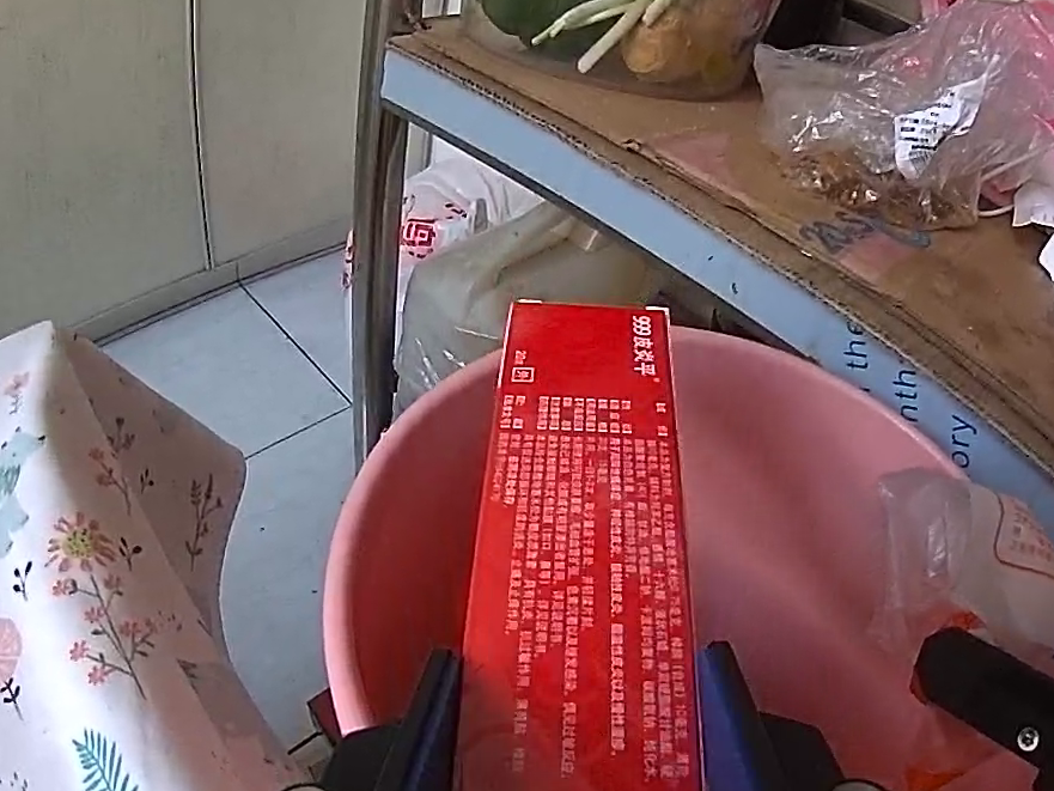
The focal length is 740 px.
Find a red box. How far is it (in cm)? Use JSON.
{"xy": [584, 591], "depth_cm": 13.1}
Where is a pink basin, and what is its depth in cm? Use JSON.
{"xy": [398, 507], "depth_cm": 20.5}
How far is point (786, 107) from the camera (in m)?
0.29
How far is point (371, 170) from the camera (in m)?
0.48
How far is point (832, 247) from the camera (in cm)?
28.4
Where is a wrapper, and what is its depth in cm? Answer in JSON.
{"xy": [985, 555], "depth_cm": 15.1}
